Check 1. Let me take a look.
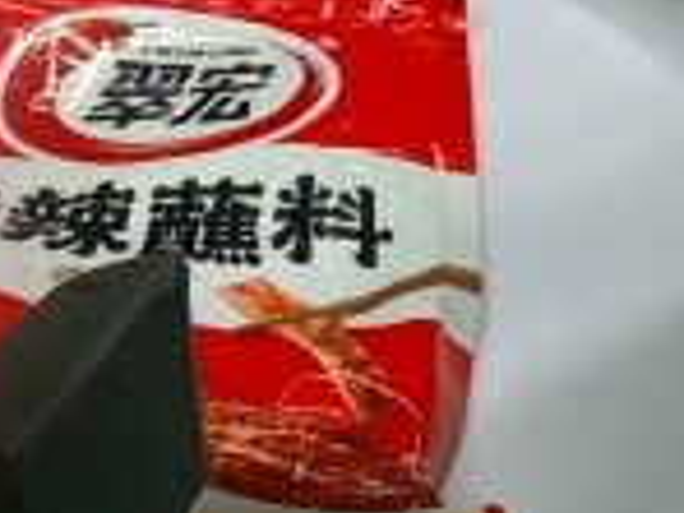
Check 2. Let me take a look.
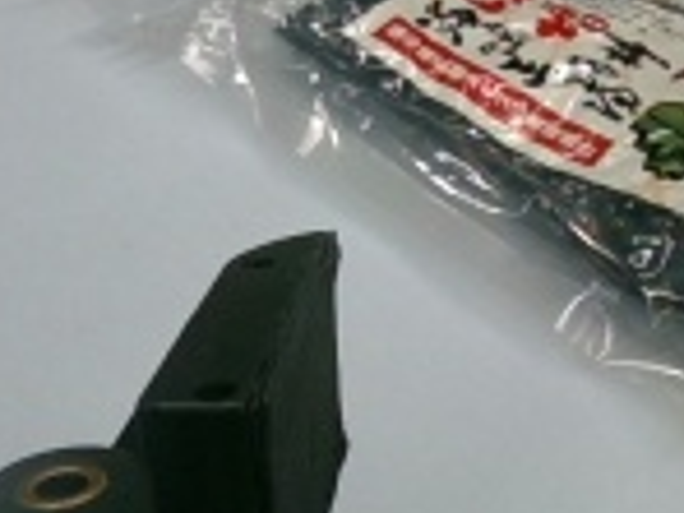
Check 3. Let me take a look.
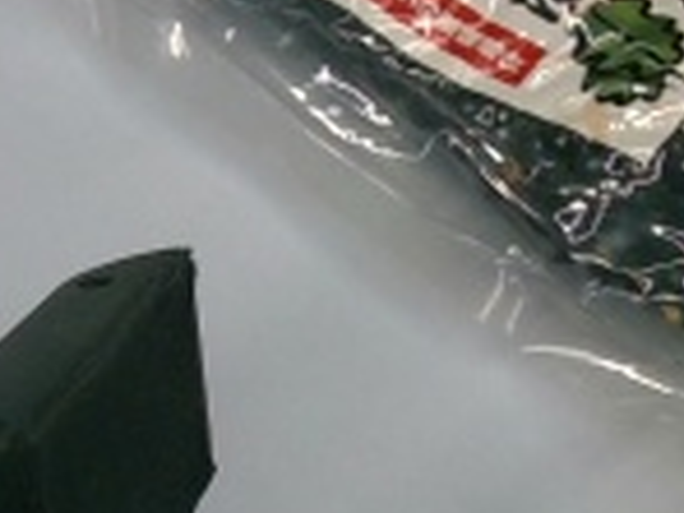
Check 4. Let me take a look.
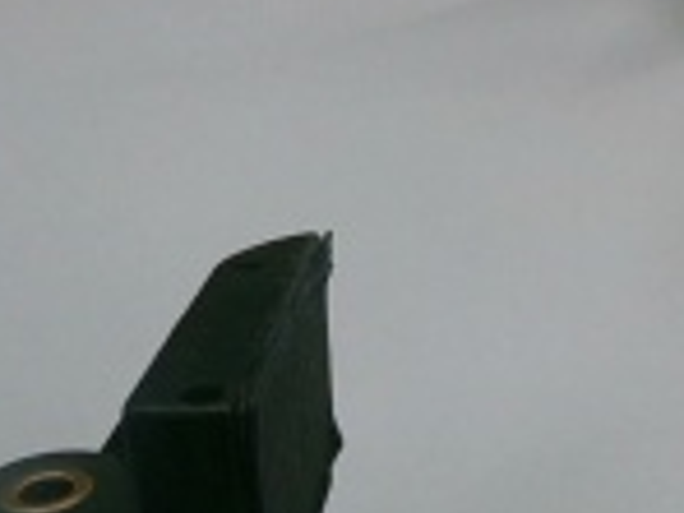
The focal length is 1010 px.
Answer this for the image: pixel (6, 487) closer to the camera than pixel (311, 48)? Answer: yes
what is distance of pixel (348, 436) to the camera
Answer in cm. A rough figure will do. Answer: 25
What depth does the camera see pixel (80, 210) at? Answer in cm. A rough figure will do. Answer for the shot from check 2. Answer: 27
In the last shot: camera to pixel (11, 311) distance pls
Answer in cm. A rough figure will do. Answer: 27
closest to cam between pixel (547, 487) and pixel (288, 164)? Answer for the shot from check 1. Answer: pixel (547, 487)
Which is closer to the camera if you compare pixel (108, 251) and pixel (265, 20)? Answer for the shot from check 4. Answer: pixel (108, 251)
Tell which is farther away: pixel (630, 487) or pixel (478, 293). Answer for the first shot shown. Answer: pixel (478, 293)
